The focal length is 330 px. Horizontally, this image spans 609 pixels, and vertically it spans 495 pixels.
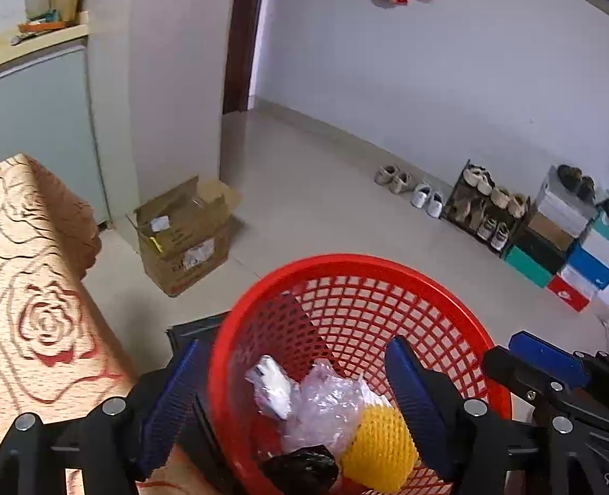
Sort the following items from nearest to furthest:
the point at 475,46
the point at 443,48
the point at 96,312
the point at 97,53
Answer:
the point at 96,312 → the point at 97,53 → the point at 475,46 → the point at 443,48

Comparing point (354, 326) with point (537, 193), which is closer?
point (354, 326)

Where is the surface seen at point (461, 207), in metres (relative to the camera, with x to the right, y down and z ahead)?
(0.796, -0.209, 1.519)

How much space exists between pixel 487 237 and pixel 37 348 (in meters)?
1.717

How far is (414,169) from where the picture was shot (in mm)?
1809

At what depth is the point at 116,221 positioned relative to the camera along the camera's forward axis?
108.2 centimetres

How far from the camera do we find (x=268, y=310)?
0.226 metres

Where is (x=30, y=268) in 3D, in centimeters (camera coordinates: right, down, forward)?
(-20.1, 1.3, 17.8)

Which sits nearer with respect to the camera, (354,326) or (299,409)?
(299,409)

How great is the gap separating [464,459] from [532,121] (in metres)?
1.774

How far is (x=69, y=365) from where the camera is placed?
0.141 metres

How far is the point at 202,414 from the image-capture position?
30.4cm

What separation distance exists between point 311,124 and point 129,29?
1.605 m

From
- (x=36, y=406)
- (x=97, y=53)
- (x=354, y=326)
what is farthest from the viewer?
(x=97, y=53)

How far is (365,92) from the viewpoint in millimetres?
1759

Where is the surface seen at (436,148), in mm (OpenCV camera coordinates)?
(743, -562, 1680)

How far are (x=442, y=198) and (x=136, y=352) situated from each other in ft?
5.103

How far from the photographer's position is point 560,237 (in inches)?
47.99

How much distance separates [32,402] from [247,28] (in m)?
2.269

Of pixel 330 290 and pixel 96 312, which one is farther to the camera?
pixel 330 290

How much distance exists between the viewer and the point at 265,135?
1922mm

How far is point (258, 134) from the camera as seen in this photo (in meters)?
1.921

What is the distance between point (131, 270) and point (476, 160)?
172.3 cm
